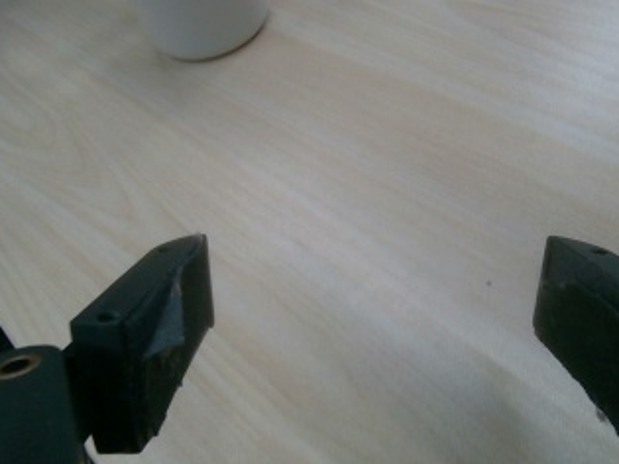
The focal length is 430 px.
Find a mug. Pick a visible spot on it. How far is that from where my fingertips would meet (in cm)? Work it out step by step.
Where the fingertips would meet: at (367, 252), depth ≈ 11.2 cm
Mug: at (199, 24), depth ≈ 22.2 cm
Forward = object depth - fingertip depth = 22.2 - 11.2 = 11.0 cm
Right of the fingertips ≈ -7.9 cm
Down from the fingertips ≈ -11.2 cm
Distance = √(forward² + right² + down²) = √(11.0² + (-7.9)² + (-11.2)²) = 17.6 cm
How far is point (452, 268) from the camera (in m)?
0.151
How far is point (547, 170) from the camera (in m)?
0.166
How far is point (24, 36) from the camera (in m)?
0.287
